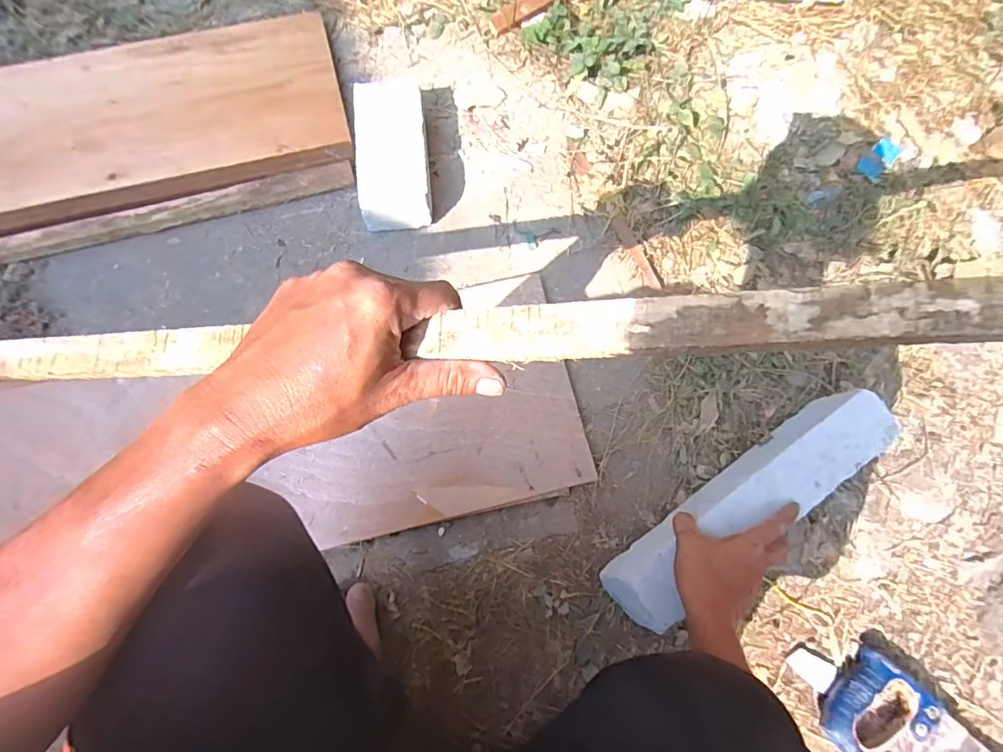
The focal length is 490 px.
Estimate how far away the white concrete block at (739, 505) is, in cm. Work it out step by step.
Opposite edges: (623, 610), (882, 399)
Physical size ≈ 39.9 cm
Size in pixels = sqrt((882 - 623)^2 + (610 - 399)^2) = 334 px
Depth = focal length * physical size / size in pixels = 490 * 39.9 / 334 = 58.5 cm
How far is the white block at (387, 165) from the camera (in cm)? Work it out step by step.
Opposite edges: (386, 80), (397, 230)
Physical size ≈ 22.2 cm
Size in pixels = sqrt((397 - 386)^2 + (230 - 80)^2) = 150 px
Depth = focal length * physical size / size in pixels = 490 * 22.2 / 150 = 72.5 cm
